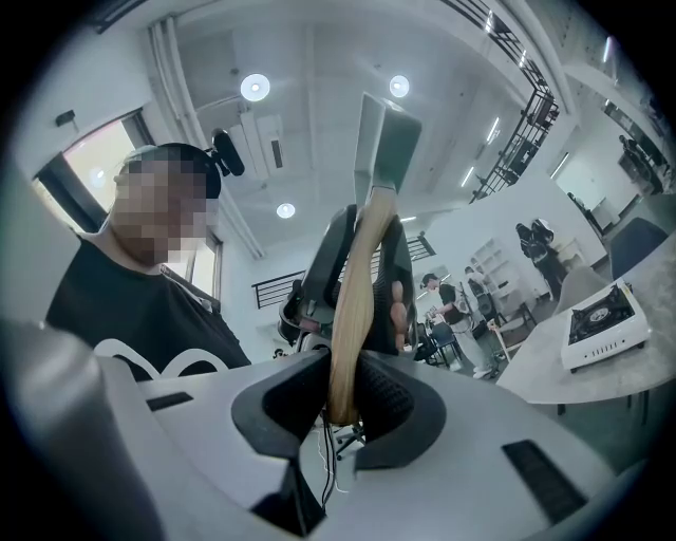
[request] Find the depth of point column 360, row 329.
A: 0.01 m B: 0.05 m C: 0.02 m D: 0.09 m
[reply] D
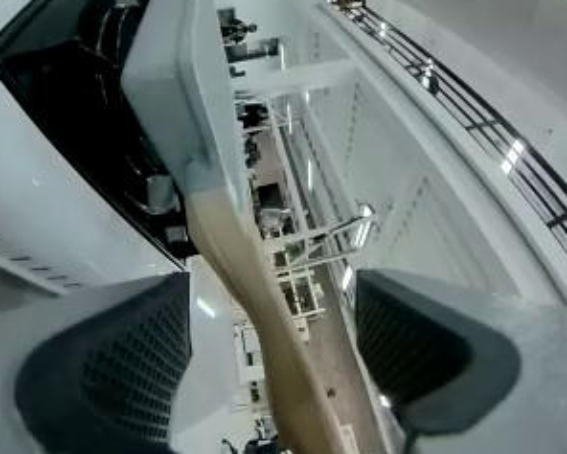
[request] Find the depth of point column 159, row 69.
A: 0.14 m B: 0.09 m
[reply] B
